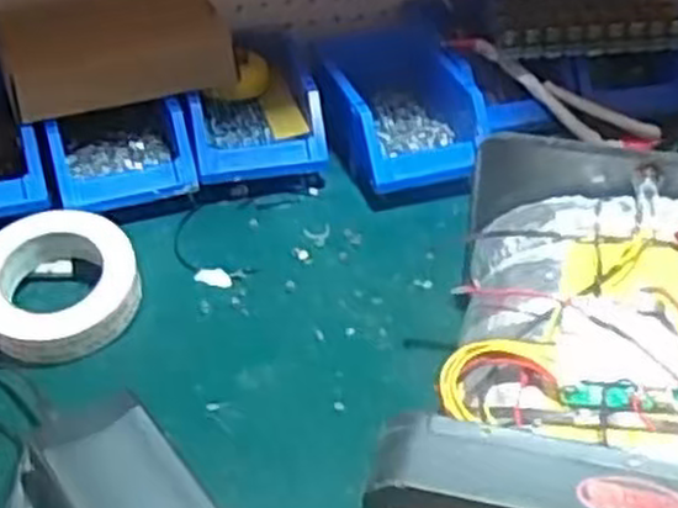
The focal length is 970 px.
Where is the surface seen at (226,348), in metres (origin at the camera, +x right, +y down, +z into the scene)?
(-0.083, 0.069, 0.706)

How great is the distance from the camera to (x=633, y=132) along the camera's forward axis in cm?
90.3

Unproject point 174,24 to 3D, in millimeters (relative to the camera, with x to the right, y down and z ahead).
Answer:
(-147, -205, 855)

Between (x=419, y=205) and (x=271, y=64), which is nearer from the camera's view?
(x=419, y=205)

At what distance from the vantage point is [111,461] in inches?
22.47

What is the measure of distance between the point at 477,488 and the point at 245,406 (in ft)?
0.90

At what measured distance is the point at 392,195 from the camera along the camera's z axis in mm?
842

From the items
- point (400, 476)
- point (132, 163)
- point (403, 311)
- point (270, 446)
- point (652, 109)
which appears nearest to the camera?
point (400, 476)

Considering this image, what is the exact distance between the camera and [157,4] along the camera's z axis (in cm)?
87.2

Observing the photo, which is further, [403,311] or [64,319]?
[403,311]

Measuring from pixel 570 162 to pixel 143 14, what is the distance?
1.364 feet

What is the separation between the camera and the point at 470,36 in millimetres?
916

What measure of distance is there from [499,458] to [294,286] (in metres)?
0.35

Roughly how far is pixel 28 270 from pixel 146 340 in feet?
0.35

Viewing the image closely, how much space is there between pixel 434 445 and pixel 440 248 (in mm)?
371

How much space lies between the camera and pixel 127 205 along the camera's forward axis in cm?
79.8

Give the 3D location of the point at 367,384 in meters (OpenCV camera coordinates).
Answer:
(0.020, 0.092, 0.684)

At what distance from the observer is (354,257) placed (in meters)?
0.79

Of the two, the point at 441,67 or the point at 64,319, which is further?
the point at 441,67

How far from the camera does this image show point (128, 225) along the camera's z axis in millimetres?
800

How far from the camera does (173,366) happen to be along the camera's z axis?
0.69 m

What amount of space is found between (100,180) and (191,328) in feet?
0.53

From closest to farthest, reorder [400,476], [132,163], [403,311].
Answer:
[400,476] → [403,311] → [132,163]
